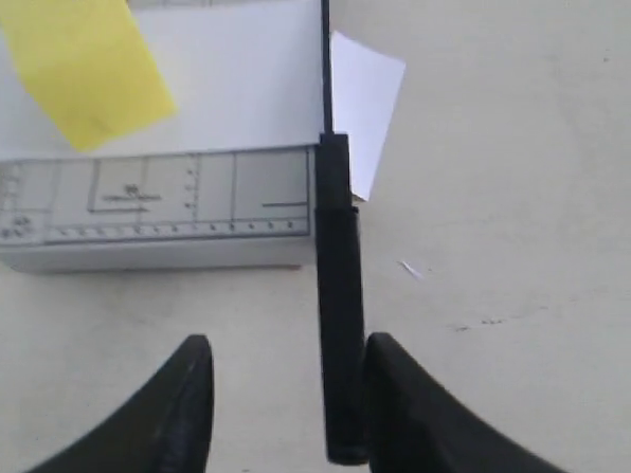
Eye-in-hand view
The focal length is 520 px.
How far off are the gripper fingertips from the white paper at column 366, row 76?
[A] 10.3 in [B] 17.1 in
A
